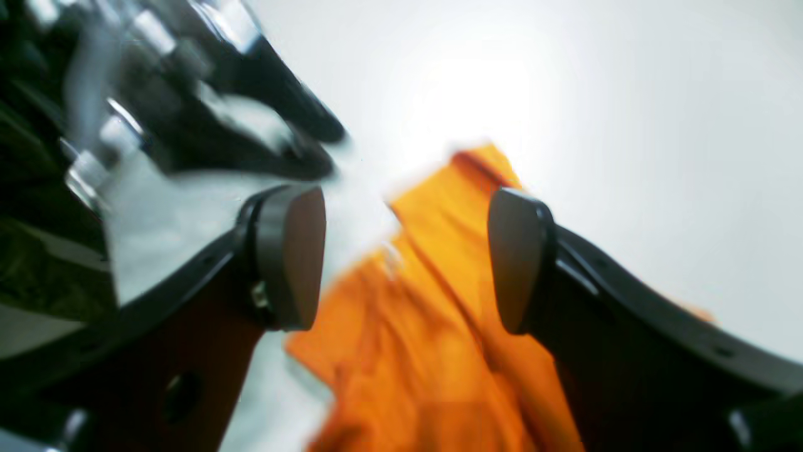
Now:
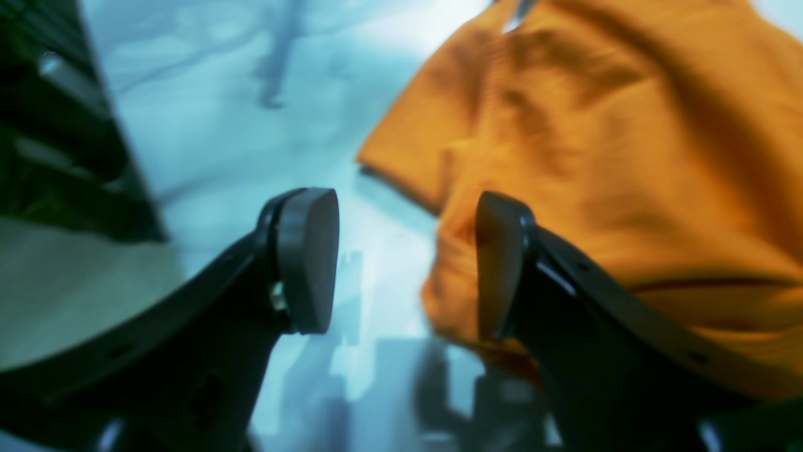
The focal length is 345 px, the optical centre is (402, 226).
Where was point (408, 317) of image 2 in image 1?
out of view
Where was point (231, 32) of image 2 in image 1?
[210, 234]
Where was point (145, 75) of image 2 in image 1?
[142, 267]
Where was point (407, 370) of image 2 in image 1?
out of view
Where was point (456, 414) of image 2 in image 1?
out of view
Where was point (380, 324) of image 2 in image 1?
out of view
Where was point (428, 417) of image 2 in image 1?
out of view
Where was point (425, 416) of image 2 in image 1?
out of view
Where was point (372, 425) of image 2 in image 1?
out of view
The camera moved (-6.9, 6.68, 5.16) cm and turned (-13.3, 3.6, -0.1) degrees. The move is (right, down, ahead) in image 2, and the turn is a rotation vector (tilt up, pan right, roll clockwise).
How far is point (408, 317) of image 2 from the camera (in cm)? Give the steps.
Match in image 1: out of view, so can't triangulate
Depth ≈ 17.1 cm
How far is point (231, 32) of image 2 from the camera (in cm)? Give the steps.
Match in image 1: (210, 234)
Lens distortion: small
Corrected for the turn = (210, 234) rotated by (13.3, -3.6, 0.1) degrees = (176, 151)
Parallax in y = 151 − 32 = 119 px
Pixels from centre = 151 − 226 = -75 px
Depth = (focal length × move down − pixels from centre × move ahead) / parallax = (345 × 6.68 − (-75) × 5.16) / 119 = (2304.6 − (-387)) / 119 = 2691.6 / 119 = 22.6 cm
